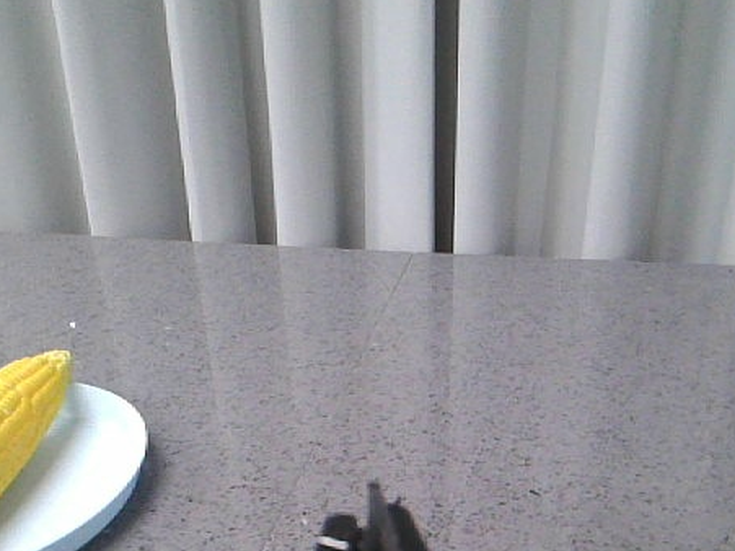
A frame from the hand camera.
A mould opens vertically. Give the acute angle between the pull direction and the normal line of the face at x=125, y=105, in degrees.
89
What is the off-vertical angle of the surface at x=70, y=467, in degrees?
87
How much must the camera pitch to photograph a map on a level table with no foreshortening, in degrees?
69
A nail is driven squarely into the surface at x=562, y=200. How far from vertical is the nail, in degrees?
89
